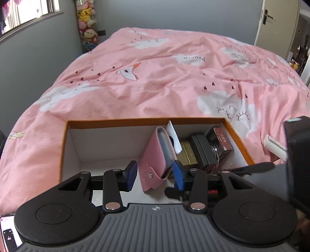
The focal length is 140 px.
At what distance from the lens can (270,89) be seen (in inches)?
15.56

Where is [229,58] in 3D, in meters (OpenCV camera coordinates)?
(0.390, -0.379, 0.634)

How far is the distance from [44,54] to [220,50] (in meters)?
1.614

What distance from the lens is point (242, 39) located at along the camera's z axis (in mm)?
1558

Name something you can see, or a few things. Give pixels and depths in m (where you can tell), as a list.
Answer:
- pink snap case (155, 155): 0.222 m
- red box (222, 141): 0.265 m
- lit phone (8, 232)
- gold box (186, 152): 0.267 m
- pink cloud-print duvet (155, 77): 0.457 m
- white card (175, 135): 0.215 m

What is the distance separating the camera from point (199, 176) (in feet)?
0.294

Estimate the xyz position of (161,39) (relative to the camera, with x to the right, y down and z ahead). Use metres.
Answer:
(0.029, -0.498, 0.694)

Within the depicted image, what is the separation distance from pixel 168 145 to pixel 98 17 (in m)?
2.261

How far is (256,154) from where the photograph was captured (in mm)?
312

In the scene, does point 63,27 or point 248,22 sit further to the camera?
point 248,22

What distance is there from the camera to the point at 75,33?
1.439m

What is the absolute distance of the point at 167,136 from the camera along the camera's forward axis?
0.217 metres

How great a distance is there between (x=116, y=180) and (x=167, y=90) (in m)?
0.369

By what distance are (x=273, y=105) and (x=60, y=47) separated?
2.005 m

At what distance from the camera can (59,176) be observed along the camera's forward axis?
0.128m

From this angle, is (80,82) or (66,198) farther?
(80,82)

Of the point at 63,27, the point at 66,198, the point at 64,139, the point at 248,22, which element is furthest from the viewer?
the point at 248,22

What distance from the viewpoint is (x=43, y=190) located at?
0.529 feet
